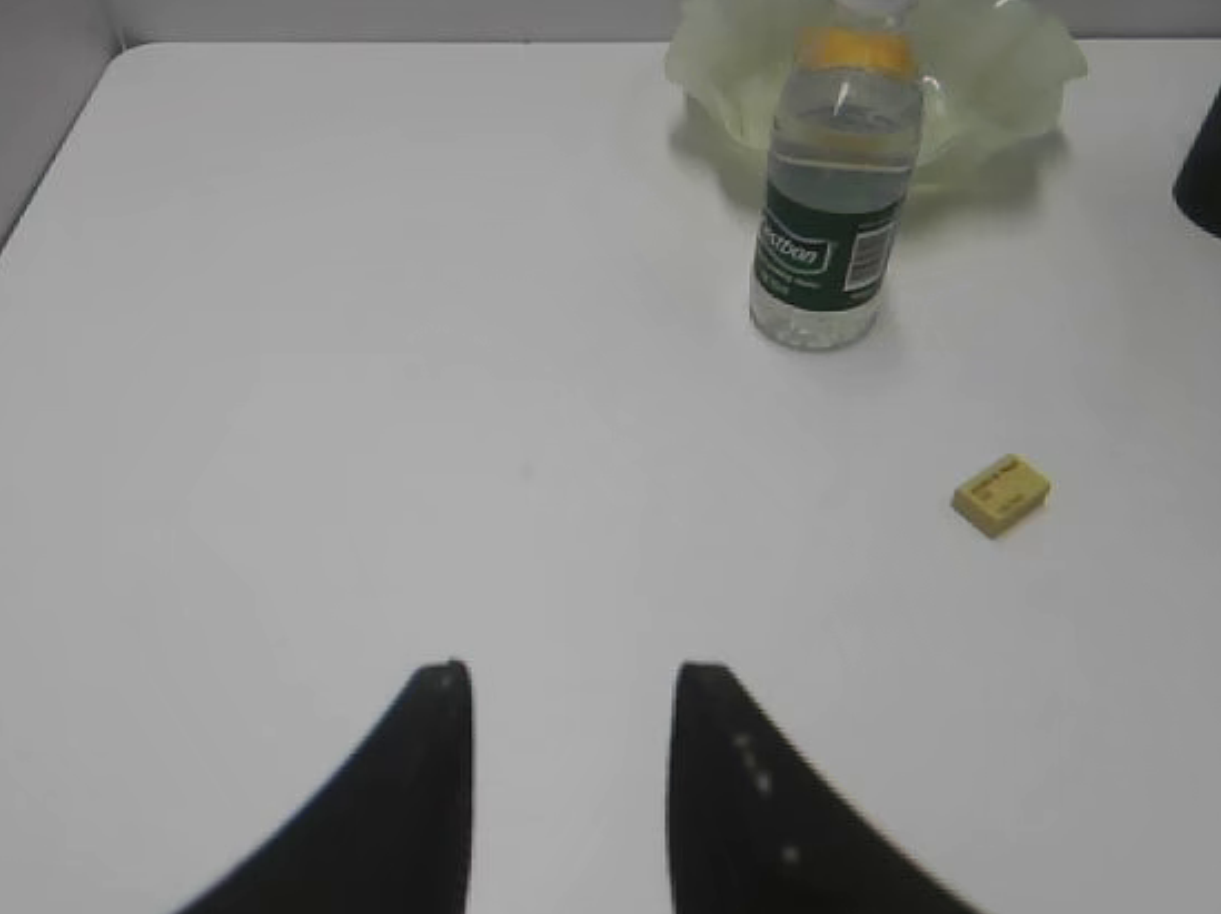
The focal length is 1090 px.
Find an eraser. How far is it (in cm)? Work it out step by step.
Pixel: (1001, 497)
Endpoints: (968, 521), (1037, 467)
Size in the image = √((1037 − 968)² + (521 − 467)²) = 88 px
Real size ≈ 3.6 cm
Distance from the camera = focal length × real size ÷ size in the image = 1090 × 3.6 ÷ 88 = 44.6 cm
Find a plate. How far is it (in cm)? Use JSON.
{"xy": [1001, 65], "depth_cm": 60.7}
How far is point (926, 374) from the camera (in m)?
0.488
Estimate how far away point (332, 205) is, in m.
0.580
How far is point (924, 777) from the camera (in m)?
0.363
